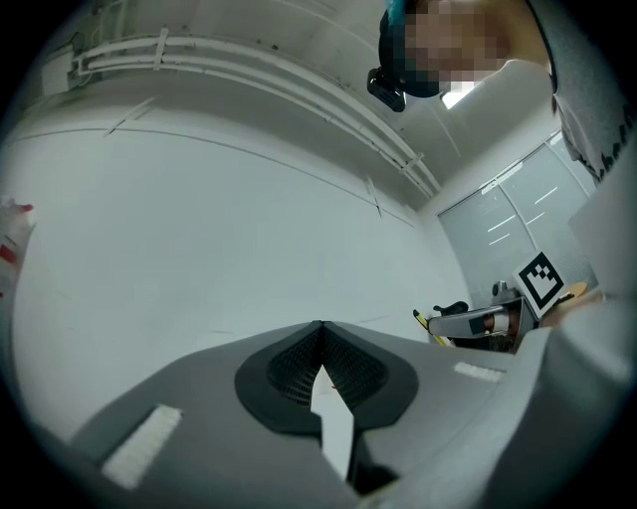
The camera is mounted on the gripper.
**Question:** Work out how far the surface at (348, 241) is from the surface at (356, 205).
**Answer:** 17.4in.

**Question:** What's the z-distance of the surface at (349, 207) from the camera?
**Answer:** 46.6in.

**Question:** Depth estimate for the surface at (348, 241), please.
**Answer:** 39.5in.

**Question:** distance camera the surface at (393, 308)
**Answer:** 38.2in.

